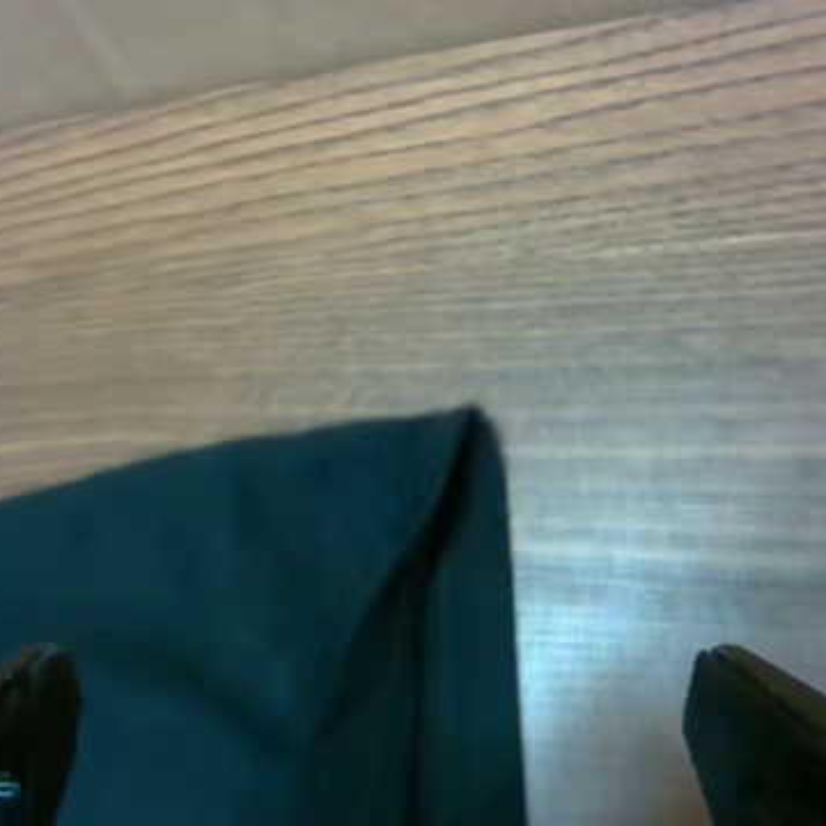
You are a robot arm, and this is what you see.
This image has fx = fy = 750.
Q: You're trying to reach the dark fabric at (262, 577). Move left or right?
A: Left, no doubt.
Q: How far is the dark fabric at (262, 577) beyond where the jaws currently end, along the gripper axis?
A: I'd say 3.3 inches.
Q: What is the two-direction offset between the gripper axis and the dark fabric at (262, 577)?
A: It's 1.2 inches left and 1.9 inches down in the gripper's frame.
